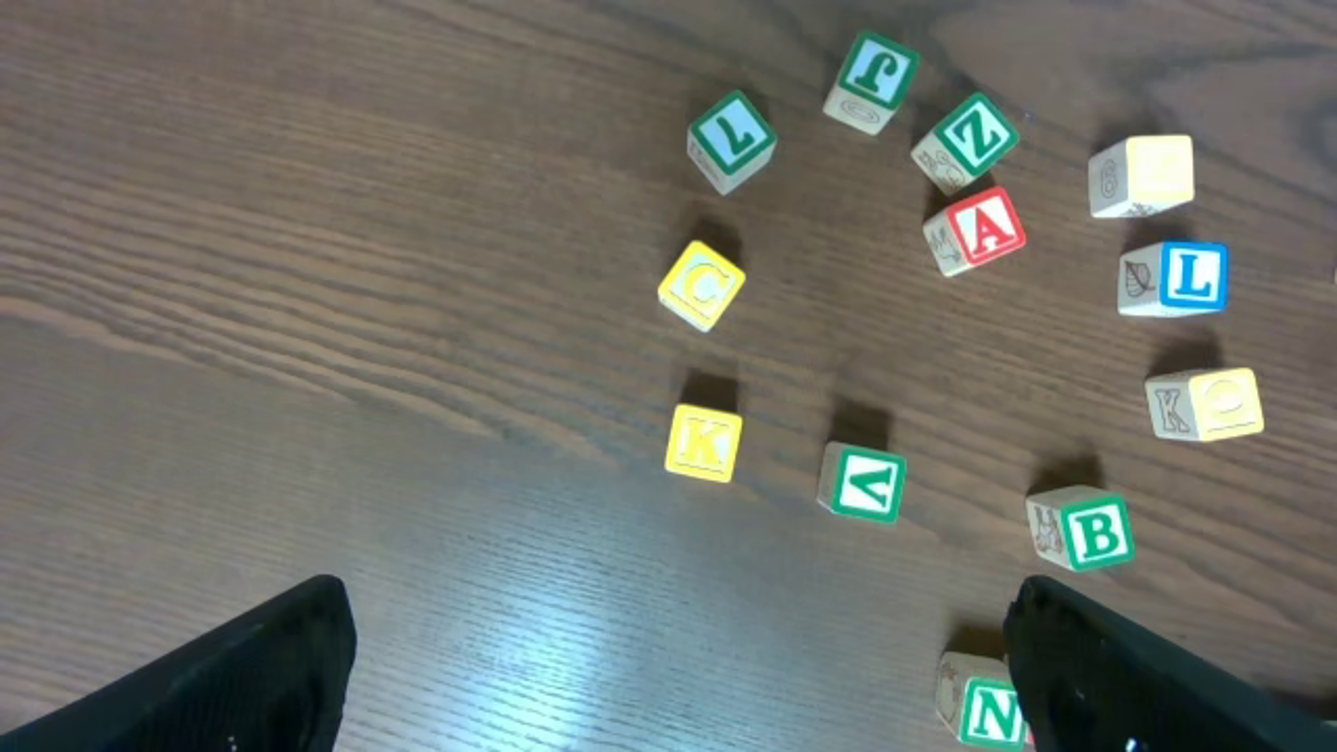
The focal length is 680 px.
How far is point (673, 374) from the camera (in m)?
0.334
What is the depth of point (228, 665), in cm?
7.4
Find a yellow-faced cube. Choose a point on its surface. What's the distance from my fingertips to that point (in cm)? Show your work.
Where the fingertips would meet: pixel (666, 617), depth ~ 9.5 cm
Yellow-faced cube: pixel (702, 283), depth ~ 30.4 cm
Forward = object depth - fingertip depth = 30.4 - 9.5 = 20.9 cm
Right of the fingertips ~ 1.4 cm
Down from the fingertips ~ -7.6 cm
Total distance = sqrt(forward**2 + right**2 + down**2) = sqrt(20.9**2 + 1.4**2 + (-7.6)**2) = 22.3 cm
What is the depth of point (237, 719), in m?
0.076
